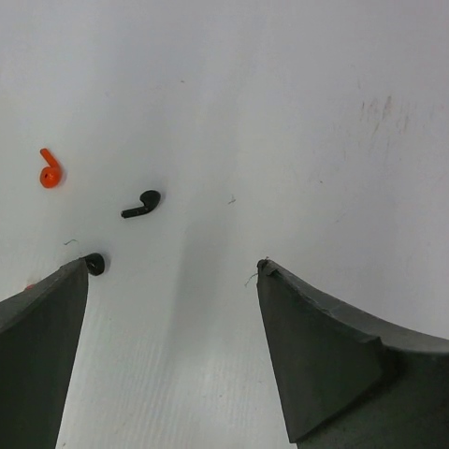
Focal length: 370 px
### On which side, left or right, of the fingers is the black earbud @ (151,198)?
Left

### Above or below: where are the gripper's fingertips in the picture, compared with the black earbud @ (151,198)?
Below

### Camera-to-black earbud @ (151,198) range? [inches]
10.5 in

